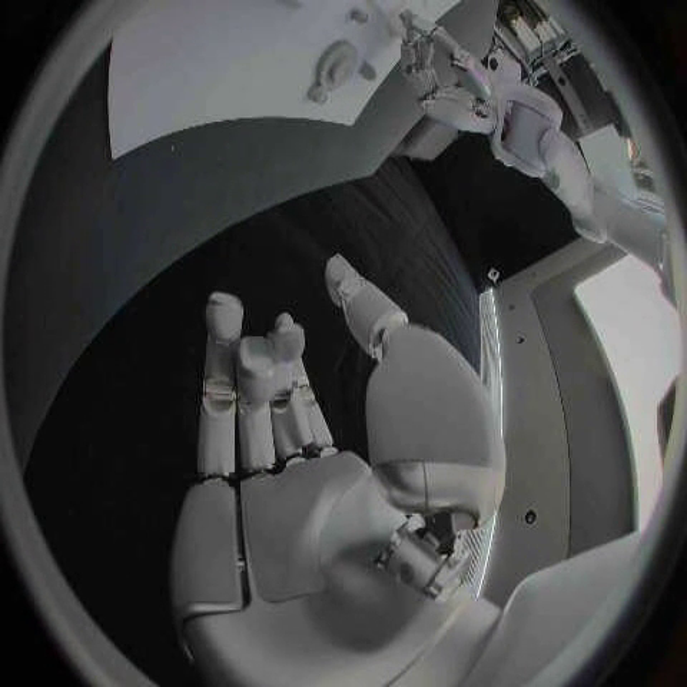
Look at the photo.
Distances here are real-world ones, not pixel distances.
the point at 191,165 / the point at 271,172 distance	15.7 cm
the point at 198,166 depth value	14.8 cm
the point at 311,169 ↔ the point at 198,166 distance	27.2 cm
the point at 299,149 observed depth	27.0 cm
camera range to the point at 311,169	35.6 cm
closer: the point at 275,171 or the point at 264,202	the point at 275,171
